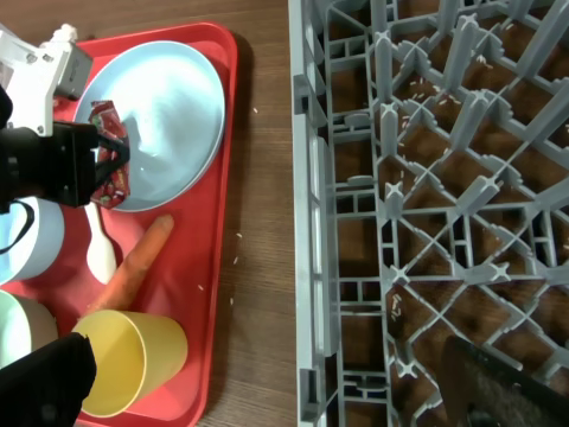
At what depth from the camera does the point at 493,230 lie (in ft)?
0.96

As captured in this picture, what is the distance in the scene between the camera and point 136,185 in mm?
394

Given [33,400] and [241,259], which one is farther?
[241,259]

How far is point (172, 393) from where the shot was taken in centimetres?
34.5

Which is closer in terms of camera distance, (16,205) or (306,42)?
(306,42)

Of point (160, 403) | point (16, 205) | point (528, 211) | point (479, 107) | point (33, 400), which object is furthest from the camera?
point (16, 205)

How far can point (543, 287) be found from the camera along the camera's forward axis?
0.917 ft

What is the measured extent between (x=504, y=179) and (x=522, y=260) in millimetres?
61

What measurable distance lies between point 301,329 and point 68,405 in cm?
16.0

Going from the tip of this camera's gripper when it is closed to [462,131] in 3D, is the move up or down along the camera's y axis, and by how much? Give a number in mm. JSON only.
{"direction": "up", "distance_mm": 92}

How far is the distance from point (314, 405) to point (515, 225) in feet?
0.64

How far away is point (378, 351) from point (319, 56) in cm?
25.1

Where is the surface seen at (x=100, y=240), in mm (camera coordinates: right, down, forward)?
(-191, 28, 387)

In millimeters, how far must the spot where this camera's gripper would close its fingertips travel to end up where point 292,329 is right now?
243

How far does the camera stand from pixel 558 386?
0.901 ft

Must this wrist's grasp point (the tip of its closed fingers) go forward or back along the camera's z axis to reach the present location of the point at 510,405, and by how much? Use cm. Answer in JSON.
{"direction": "back", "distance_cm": 2.4}

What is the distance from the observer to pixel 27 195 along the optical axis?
290 mm

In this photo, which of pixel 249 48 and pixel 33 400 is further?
pixel 249 48

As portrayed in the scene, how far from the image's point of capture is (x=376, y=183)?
0.32 metres

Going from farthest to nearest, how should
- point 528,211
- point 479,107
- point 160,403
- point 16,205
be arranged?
point 16,205, point 160,403, point 528,211, point 479,107

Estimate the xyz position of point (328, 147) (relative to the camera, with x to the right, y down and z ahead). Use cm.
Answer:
(3.6, -5.5, 32.2)

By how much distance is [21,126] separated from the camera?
290 mm

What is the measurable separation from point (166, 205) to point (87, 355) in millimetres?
302

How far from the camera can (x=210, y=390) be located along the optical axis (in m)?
0.34

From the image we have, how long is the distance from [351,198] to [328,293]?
90 millimetres

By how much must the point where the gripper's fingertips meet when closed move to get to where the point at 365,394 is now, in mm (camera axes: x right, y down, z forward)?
(66, 101, 197)

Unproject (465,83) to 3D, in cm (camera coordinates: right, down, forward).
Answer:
(15.0, -10.8, 32.7)
